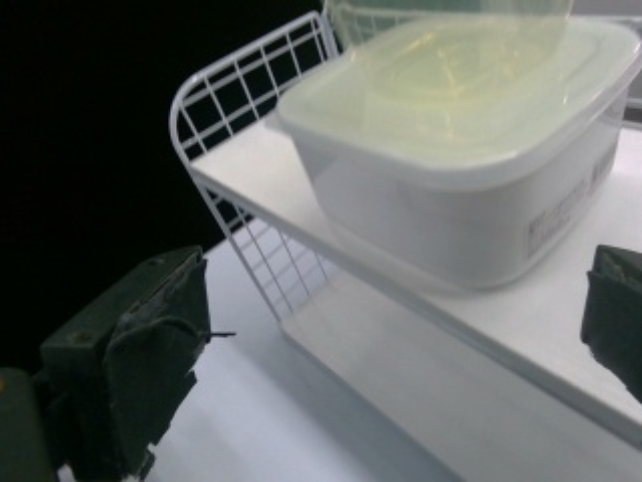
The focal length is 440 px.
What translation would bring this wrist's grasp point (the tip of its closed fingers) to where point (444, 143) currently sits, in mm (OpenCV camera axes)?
(21, -38, 26)

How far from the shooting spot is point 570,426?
28.6cm

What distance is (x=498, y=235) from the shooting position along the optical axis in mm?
141

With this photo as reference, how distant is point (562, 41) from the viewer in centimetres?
16.5

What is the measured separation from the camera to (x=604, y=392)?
12.4cm

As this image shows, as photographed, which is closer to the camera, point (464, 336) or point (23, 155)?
point (464, 336)

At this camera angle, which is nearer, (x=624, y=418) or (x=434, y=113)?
(x=624, y=418)

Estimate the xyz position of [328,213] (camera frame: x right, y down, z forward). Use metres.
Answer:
(0.004, -0.014, 0.219)

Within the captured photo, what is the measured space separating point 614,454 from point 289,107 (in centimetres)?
29.3

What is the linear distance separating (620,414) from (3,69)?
0.898 meters

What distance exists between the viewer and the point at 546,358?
13.8 cm

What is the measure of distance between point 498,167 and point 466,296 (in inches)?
2.35

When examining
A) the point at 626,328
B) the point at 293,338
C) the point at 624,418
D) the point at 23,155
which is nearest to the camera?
the point at 626,328

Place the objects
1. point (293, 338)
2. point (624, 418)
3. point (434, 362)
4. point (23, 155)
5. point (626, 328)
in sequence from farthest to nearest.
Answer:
point (23, 155)
point (293, 338)
point (434, 362)
point (624, 418)
point (626, 328)

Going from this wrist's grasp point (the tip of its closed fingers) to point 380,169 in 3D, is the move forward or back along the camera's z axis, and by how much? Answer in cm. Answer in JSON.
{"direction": "forward", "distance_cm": 3.6}

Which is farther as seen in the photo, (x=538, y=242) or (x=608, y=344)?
(x=538, y=242)

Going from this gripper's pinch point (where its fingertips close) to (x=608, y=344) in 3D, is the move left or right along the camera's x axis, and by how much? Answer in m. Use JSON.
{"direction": "right", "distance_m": 0.038}

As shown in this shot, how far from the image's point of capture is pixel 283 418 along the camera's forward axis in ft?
1.238

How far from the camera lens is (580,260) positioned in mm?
161

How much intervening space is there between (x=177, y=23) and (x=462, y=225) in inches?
33.32

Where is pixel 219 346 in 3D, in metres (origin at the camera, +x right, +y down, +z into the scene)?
(-0.103, 0.109, 0.460)

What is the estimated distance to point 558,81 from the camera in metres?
0.145

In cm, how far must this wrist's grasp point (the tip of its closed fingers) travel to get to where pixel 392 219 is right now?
6.2

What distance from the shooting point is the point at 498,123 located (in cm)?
13.7

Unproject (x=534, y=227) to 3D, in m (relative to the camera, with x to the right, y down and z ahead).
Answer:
(0.073, -0.004, 0.144)

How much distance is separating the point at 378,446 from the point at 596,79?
0.966 feet

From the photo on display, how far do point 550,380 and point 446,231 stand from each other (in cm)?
5.9
